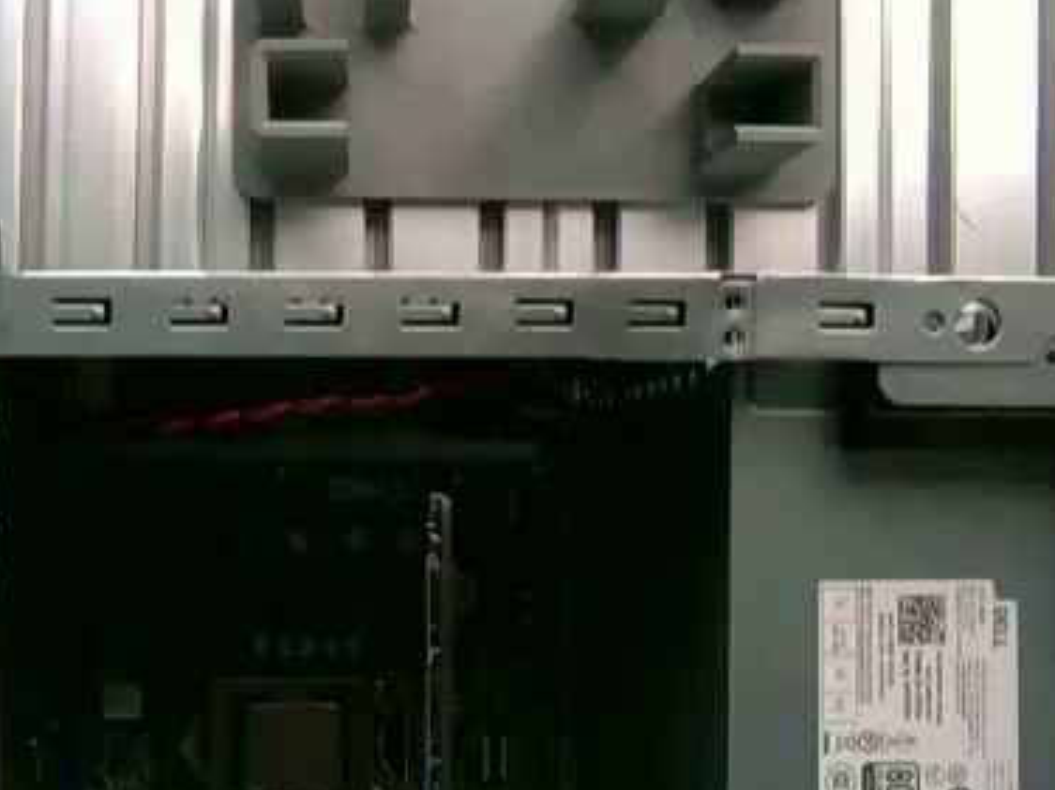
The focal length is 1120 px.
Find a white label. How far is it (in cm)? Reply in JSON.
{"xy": [915, 723], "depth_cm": 22.9}
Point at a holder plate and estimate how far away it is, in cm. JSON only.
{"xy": [516, 105], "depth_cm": 37.7}
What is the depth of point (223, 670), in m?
0.36
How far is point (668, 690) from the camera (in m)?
0.27
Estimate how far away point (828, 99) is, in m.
0.38
